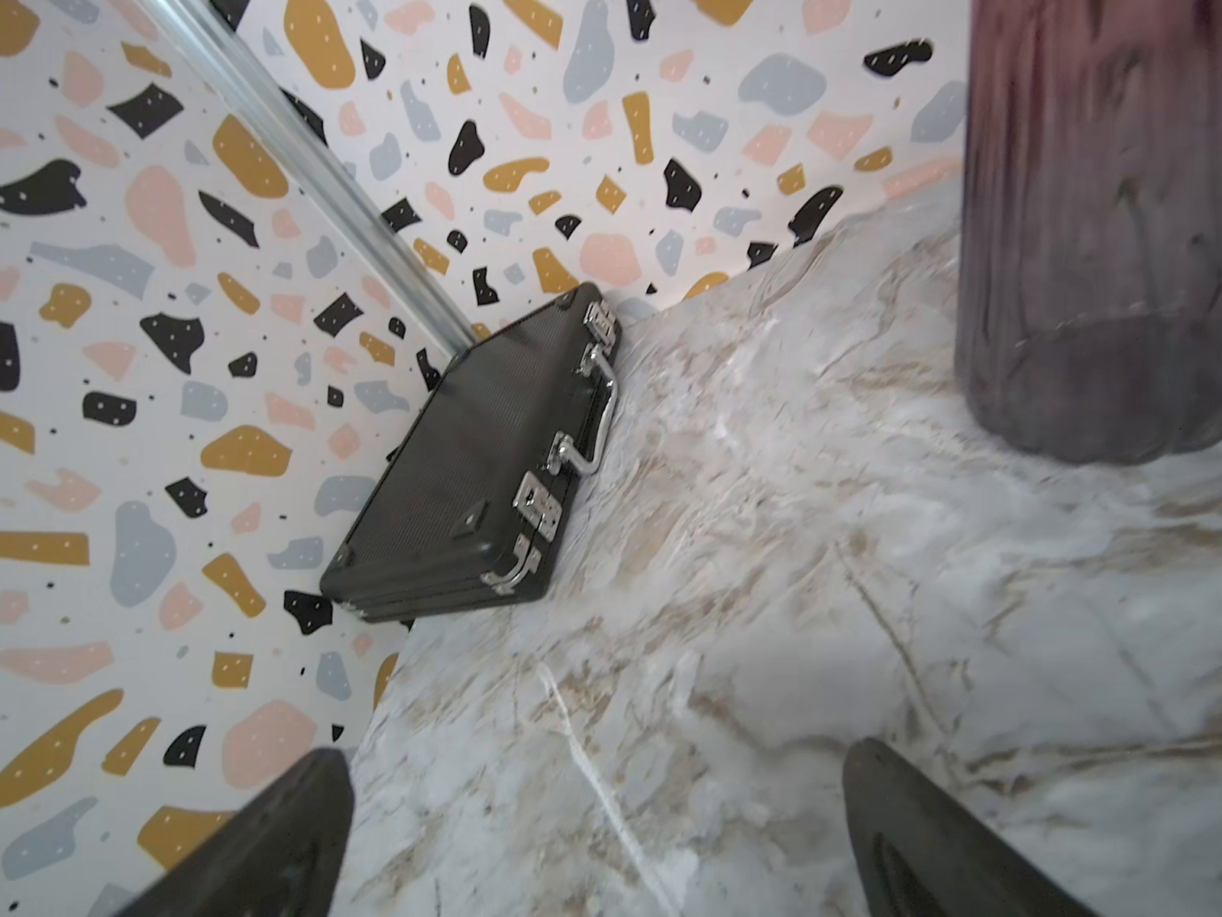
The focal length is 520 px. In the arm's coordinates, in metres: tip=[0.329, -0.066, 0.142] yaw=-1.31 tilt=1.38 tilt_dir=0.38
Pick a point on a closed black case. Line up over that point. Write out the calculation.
Closed black case: pixel (473, 468)
Going straight down, the gripper lands: below the picture
Gap right in the picture ≈ -0.150 m
Gap up in the picture ≈ 0.256 m
Picture right, in the arm's axes = (cos(yaw), sin(yaw)) = (cos(-1.31), sin(-1.31)) = (0.258, -0.966)
Picture up, in the arm's axes = (-sin(yaw), cos(yaw)) = (0.966, 0.258)
Move = gap right × picture right + gap up × picture up = -0.150 × (0.258, -0.966) + 0.256 × (0.966, 0.258) = (0.209, 0.211) m
Target = tip + move = (0.329, -0.066) + (0.209, 0.211) = (0.538, 0.145) m
Distance to move = √(0.209² + 0.211²) = 0.297 m
Lined up to begin with (within 0.02 m)? 0.297 ≥ 0.02, so no
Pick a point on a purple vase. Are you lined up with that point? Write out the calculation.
Purple vase: pixel (1132, 238)
Going straight down, the gripper lands: below the picture
Gap right in the picture ≈ 0.166 m
Gap up in the picture ≈ 0.120 m
Picture right, in the arm's axes = (cos(yaw), sin(yaw)) = (cos(-1.31), sin(-1.31)) = (0.258, -0.966)
Picture up, in the arm's axes = (-sin(yaw), cos(yaw)) = (0.966, 0.258)
Move = gap right × picture right + gap up × picture up = 0.166 × (0.258, -0.966) + 0.120 × (0.966, 0.258) = (0.159, -0.129) m
Target = tip + move = (0.329, -0.066) + (0.159, -0.129) = (0.488, -0.195) m
Distance to move = √(0.159² + (-0.129)²) = 0.205 m
Lined up (within 0.02 m)? 0.205 ≥ 0.02, so no
